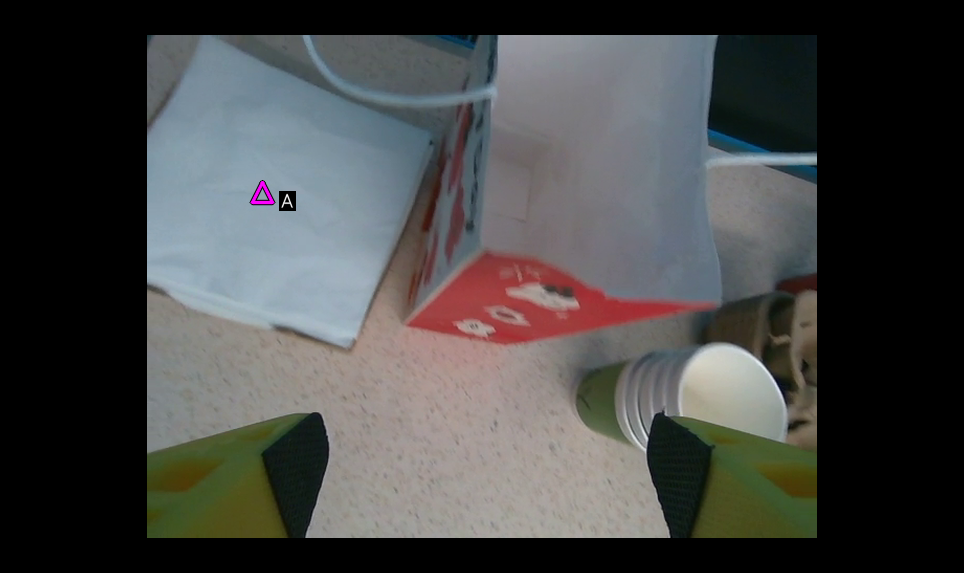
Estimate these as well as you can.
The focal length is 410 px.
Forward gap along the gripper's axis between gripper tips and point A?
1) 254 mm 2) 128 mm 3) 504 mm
1) 254 mm

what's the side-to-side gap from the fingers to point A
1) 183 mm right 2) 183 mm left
2) 183 mm left

